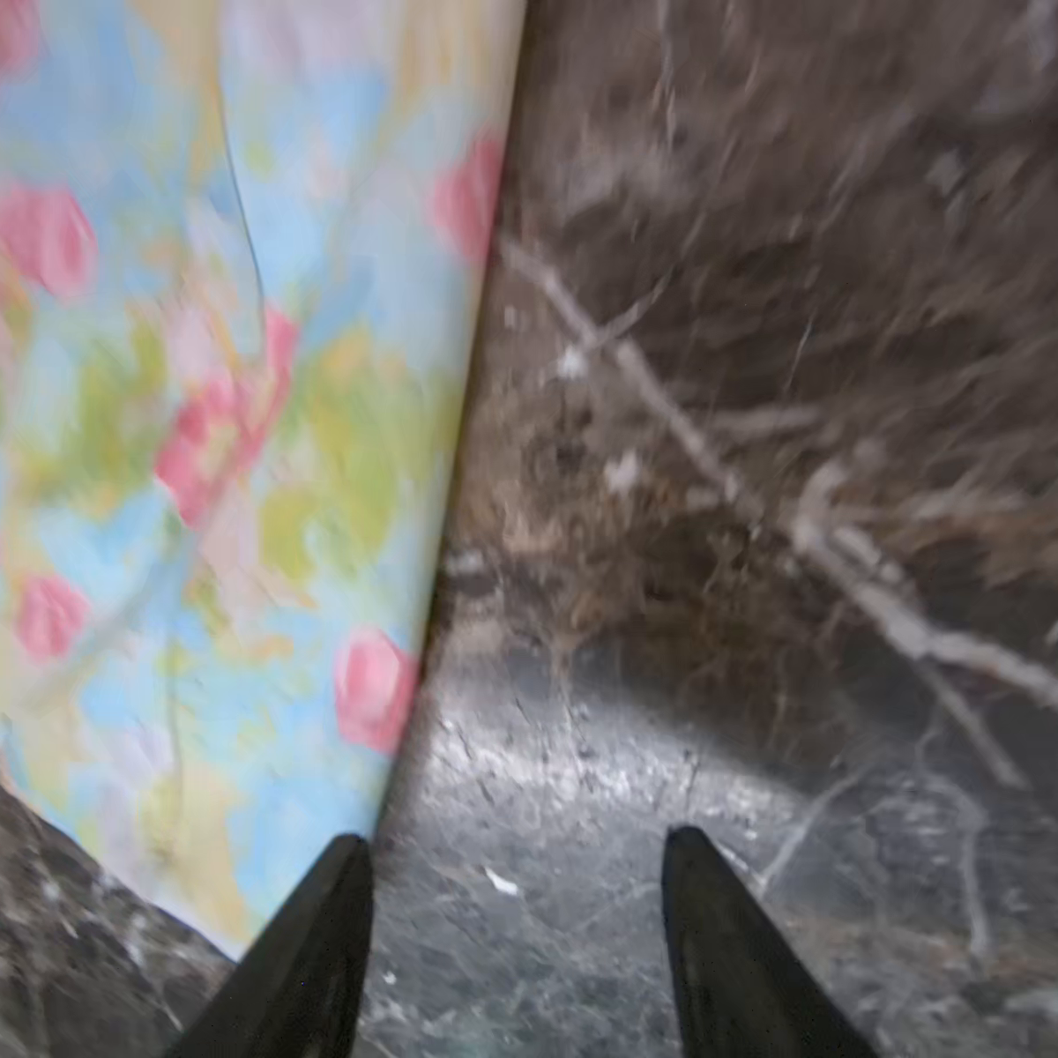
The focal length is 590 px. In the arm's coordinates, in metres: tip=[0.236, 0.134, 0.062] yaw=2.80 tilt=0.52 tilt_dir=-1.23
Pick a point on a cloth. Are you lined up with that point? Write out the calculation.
Cloth: at (81, 251)
Where the gripper would land: (592, 735)
Error right in the image ≈ -0.137 m
Error up in the image ≈ 0.115 m
Image right, in the arm's axes = (cos(yaw), sin(yaw)) = (cos(2.80), sin(2.80)) = (-0.942, 0.335)
Image up, in the arm's axes = (-sin(yaw), cos(yaw)) = (-0.335, -0.942)
Move = error right × image right + error up × image up = -0.137 × (-0.942, 0.335) + 0.115 × (-0.335, -0.942) = (0.091, -0.154) m
Goal = tip + move = (0.236, 0.134) + (0.091, -0.154) = (0.327, -0.020) m
Length of the move = √(0.091² + (-0.154)²) = 0.179 m
Lined up (within 0.02 m)? 0.179 ≥ 0.02, so no
